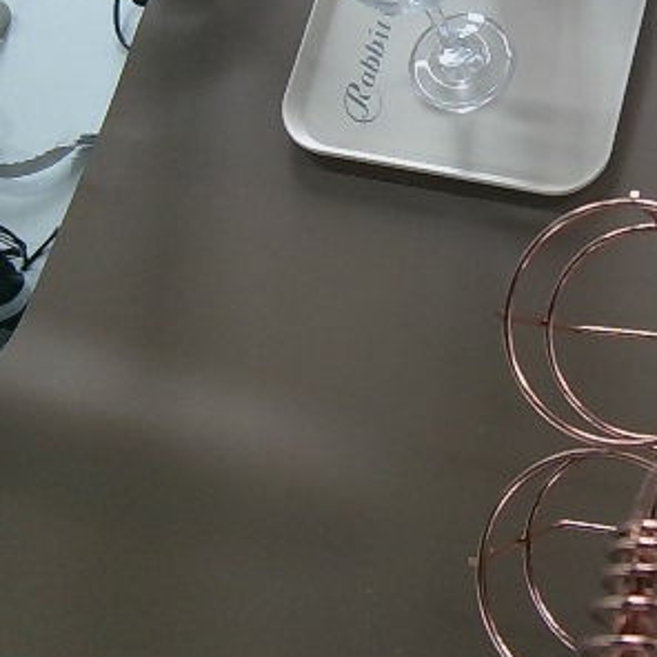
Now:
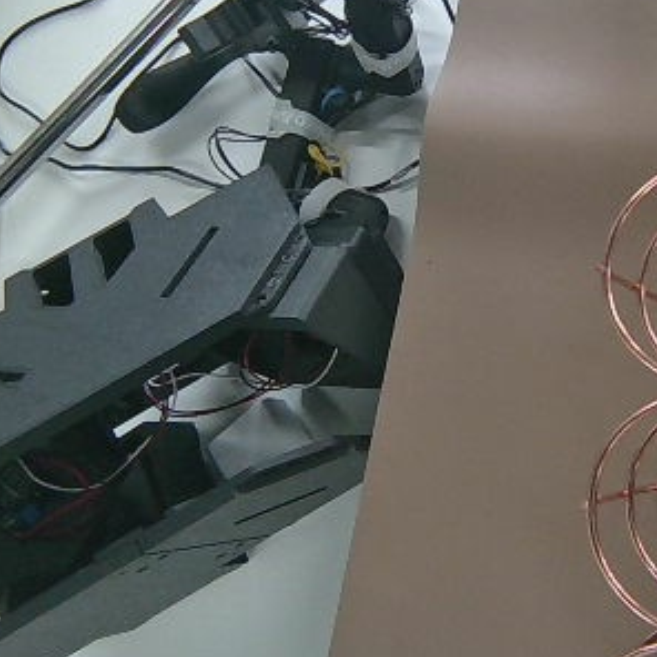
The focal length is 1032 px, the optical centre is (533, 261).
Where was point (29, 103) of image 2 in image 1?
out of view
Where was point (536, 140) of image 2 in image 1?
[65, 419]
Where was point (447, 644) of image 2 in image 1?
out of view
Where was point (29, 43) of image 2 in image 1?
out of view
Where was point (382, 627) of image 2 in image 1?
out of view
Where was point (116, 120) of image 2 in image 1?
out of view
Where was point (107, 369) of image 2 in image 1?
out of view
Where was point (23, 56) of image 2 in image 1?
out of view
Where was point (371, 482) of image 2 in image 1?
out of view
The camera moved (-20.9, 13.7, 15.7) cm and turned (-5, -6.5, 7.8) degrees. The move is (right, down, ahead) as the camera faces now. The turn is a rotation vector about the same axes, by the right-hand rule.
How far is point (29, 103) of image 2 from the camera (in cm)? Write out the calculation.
Match in image 1: out of view, so can't triangulate
Depth by eye ~ 77.9 cm
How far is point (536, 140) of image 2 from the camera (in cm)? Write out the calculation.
Match in image 1: (65, 419)
Lens distortion: small
Without the rotation = (65, 419) rotated by (5, 6.5, -7.8) degrees = (222, 374)
Parallax in x = 222 - 536 = -314 px
Pixels from centre = 222 - 533 = -311 px
Depth = (focal length * move right - pixels from centre * move ahead) / parallax = (1032 * (-20.9) - (-311) * 15.7) / (-314) = (-21568.8 - (-4882.7)) / (-314) = -16686.1 / (-314) = 53.1 cm
